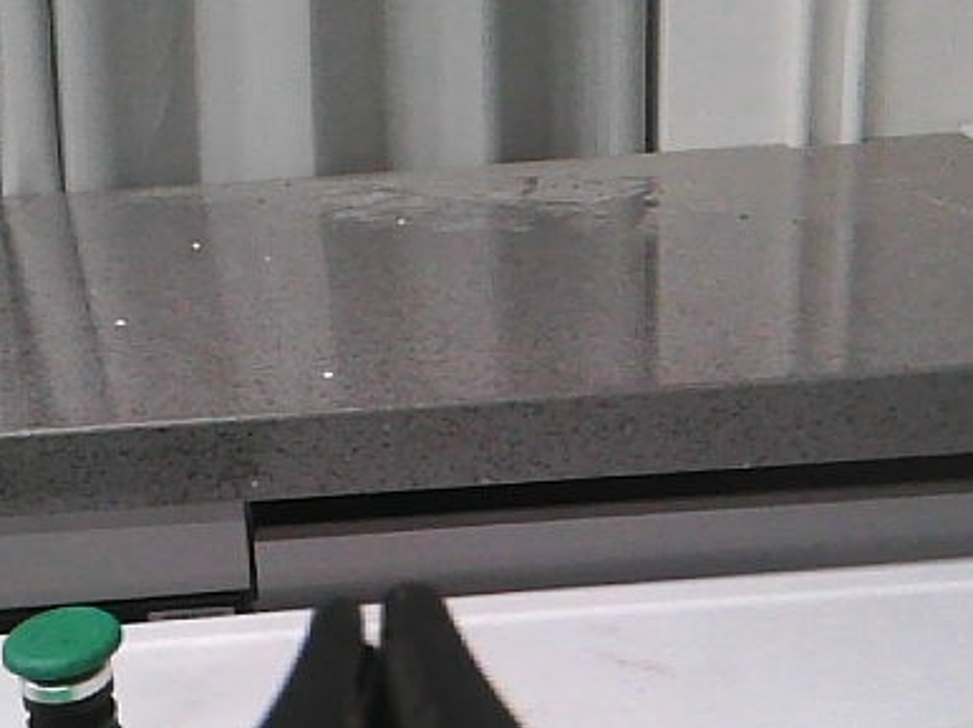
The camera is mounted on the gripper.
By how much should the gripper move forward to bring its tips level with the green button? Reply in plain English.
Approx. 24.3 cm.
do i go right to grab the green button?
Nope
